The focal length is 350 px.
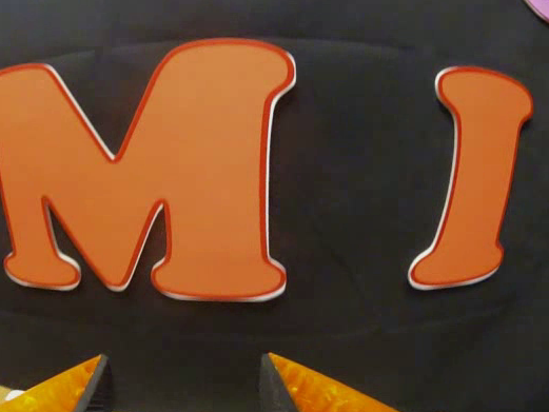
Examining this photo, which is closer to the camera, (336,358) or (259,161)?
(259,161)

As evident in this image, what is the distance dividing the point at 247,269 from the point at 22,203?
26.6 cm

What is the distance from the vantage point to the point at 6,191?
0.951ft

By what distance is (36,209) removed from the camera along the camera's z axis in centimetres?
30.1

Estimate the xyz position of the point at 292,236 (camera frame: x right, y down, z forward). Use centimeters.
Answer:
(1.9, 3.6, 35.0)

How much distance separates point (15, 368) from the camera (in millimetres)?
430

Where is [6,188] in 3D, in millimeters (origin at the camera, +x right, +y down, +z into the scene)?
(-294, -26, 289)

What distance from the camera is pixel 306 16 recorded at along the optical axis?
0.921 ft

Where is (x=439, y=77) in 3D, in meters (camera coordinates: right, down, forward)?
(0.189, -0.152, 0.309)

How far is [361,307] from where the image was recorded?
1.306ft

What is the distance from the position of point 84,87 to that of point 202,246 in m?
0.219

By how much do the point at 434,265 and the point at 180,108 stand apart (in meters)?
0.354

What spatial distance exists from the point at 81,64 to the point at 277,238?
0.926 ft

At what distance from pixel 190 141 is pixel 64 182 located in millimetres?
140

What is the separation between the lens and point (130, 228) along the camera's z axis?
320mm

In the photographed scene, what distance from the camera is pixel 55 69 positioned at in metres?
0.259

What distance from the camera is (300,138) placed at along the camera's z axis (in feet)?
1.039

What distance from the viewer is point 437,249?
37.8 centimetres

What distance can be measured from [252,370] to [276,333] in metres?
0.084

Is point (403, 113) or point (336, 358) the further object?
point (336, 358)
